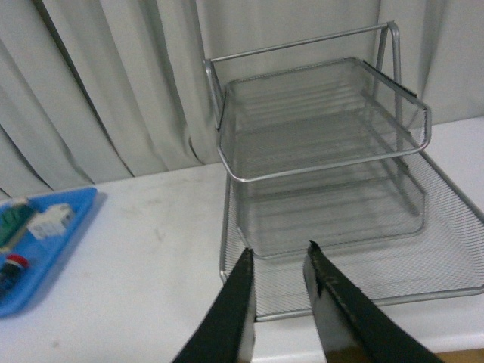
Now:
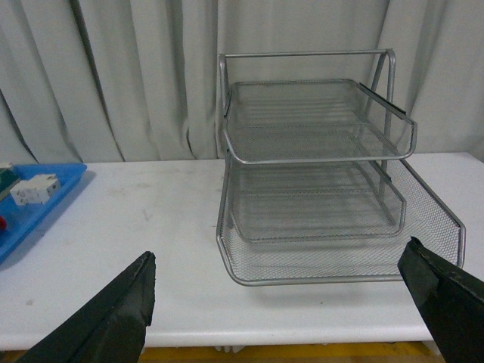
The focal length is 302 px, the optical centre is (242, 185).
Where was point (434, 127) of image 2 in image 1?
[454, 94]
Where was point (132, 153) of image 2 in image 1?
[139, 167]
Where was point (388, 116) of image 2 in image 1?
[398, 100]
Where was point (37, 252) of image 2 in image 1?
[59, 288]
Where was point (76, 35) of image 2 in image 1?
[61, 61]
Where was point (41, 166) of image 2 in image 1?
[54, 195]
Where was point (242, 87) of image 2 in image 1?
[237, 85]
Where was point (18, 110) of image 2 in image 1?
[23, 144]
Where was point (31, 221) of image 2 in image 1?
[50, 257]
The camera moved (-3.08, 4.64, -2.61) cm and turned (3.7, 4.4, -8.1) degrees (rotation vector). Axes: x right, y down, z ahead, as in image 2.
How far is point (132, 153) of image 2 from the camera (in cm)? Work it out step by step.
Match in image 1: (139, 167)
Lens distortion: small
With the camera's turn undone = (139, 167) rotated by (-3.7, -4.4, 8.1) degrees = (115, 170)
Disparity in x = 115 - 132 = -17 px
Pixels from centre = 115 - 242 = -127 px
Depth = (focal length × move right - pixels from centre × move ahead) / disparity = (302 × (-3.08) - (-127) × (-2.61)) / (-17) = (-930.16 - 331.47) / (-17) = -1261.63 / (-17) = 74.2 cm
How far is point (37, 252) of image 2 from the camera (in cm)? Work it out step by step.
Match in image 1: (59, 288)
Lens distortion: small
With the camera's turn undone = (59, 288) rotated by (-3.7, -4.4, 8.1) degrees = (6, 286)
Disparity in y = 286 - 252 = 34 px
Pixels from centre = 286 - 185 = 101 px
Depth = (focal length × move down - pixels from centre × move ahead) / disparity = (302 × 4.64 - 101 × (-2.61)) / 34 = (1401.28 - (-263.61)) / 34 = 1664.89 / 34 = 49.0 cm
